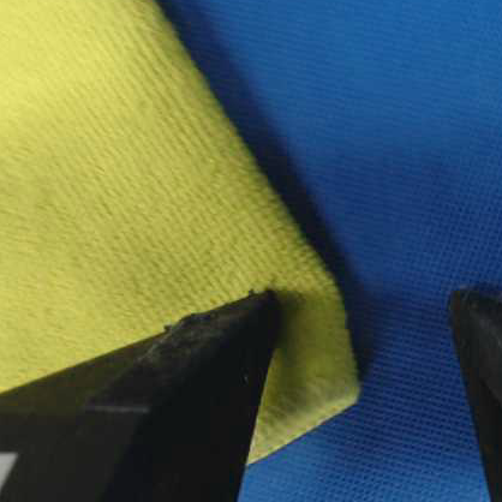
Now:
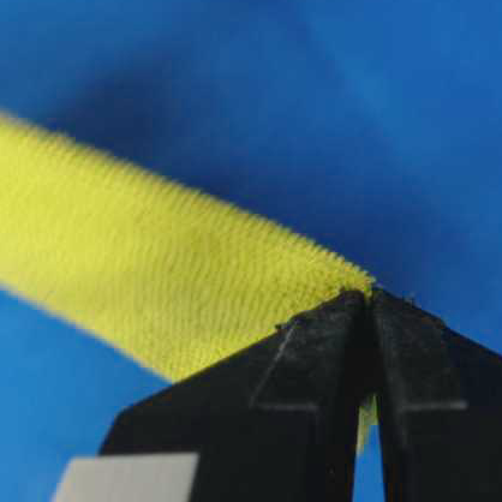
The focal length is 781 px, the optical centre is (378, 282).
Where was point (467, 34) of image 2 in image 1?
out of view
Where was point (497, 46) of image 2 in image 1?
out of view
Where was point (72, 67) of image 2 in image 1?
out of view
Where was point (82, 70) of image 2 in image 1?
out of view
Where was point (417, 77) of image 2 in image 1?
out of view
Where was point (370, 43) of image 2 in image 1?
out of view
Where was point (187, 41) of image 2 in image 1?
out of view
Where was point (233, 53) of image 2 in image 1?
out of view
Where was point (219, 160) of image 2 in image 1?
out of view
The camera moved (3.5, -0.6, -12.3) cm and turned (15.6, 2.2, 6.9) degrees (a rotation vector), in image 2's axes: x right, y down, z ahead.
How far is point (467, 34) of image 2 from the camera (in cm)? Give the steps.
In image 1: out of view, so can't triangulate
Depth ≈ 33.2 cm
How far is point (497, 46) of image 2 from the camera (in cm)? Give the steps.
In image 1: out of view, so can't triangulate
Depth ≈ 33.1 cm
